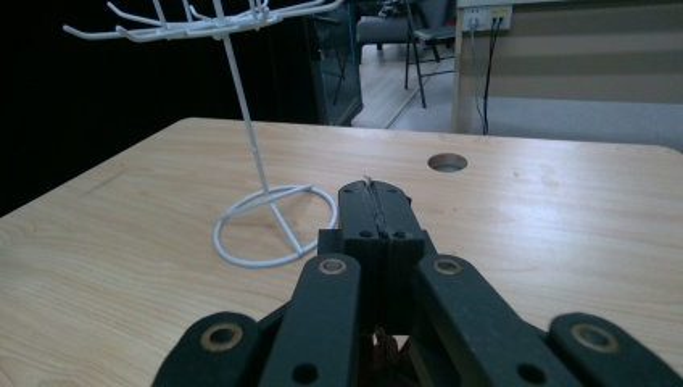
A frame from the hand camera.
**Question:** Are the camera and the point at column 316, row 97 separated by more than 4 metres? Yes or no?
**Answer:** no

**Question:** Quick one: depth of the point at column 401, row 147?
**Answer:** 0.50 metres

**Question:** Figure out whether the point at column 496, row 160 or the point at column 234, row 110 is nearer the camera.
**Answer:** the point at column 496, row 160

